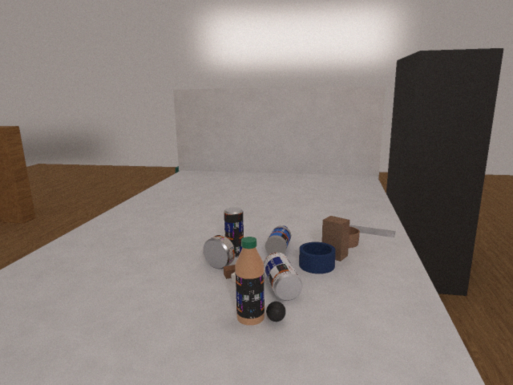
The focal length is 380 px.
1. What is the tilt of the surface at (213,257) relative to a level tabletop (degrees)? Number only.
90
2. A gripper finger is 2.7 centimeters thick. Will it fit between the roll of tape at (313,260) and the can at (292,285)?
yes
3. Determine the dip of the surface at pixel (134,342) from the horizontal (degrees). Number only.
0
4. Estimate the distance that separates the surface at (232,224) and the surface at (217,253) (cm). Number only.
9.4
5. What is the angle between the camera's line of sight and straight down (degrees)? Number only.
75
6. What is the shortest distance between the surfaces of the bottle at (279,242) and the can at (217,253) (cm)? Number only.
10.4
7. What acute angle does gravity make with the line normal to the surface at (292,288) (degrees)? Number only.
90
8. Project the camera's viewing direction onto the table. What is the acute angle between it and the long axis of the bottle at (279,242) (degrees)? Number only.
15
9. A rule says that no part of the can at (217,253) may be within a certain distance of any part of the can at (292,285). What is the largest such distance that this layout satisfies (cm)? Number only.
9.0
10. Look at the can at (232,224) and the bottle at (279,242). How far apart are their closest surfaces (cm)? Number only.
6.1
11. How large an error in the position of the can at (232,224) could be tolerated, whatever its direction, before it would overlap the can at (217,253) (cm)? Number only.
4.1
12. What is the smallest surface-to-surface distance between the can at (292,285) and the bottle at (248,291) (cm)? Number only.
4.5
